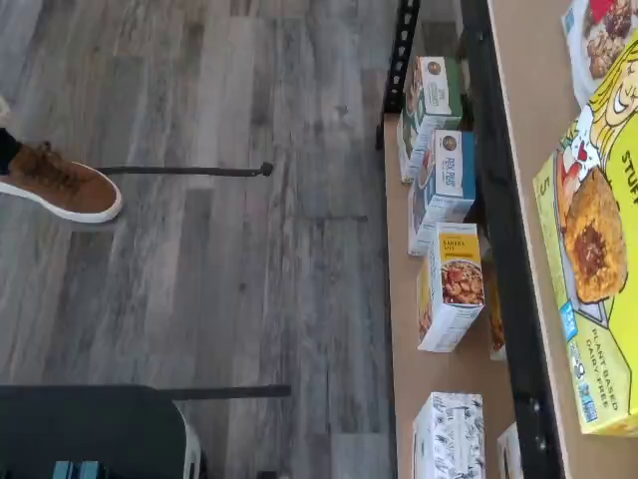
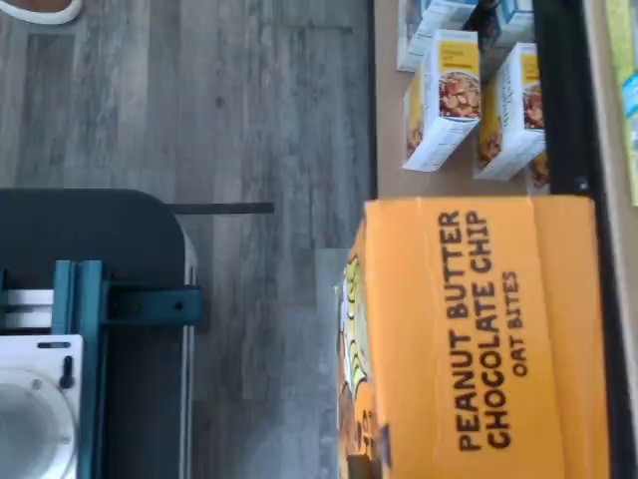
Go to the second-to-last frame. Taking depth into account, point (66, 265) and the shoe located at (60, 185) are 155 mm apart.
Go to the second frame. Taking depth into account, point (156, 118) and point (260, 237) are 281 mm apart.
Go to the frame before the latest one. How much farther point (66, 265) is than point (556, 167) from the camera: 633 mm.
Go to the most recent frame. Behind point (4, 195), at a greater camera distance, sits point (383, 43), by 382 mm.
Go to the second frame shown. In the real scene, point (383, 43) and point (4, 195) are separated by 664 mm, point to point.
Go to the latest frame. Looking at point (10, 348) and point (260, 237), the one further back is point (260, 237).
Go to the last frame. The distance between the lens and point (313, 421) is 960 mm.
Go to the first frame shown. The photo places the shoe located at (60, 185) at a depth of 1140 mm.
